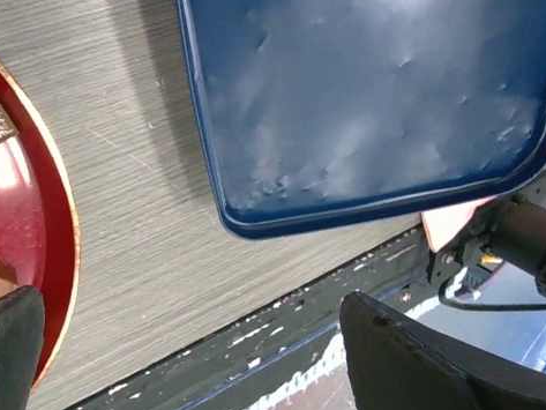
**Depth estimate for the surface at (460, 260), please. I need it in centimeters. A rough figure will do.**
54cm

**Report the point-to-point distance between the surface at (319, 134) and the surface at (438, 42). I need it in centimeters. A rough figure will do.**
7cm

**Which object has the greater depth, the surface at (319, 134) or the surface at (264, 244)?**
the surface at (264, 244)

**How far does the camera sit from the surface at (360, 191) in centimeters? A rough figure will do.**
29cm

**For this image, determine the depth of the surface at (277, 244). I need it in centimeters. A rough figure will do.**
37cm

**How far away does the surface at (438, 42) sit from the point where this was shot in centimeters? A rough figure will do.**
25cm

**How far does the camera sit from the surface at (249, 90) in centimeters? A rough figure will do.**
24cm

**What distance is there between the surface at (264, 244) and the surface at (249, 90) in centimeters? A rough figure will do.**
14cm

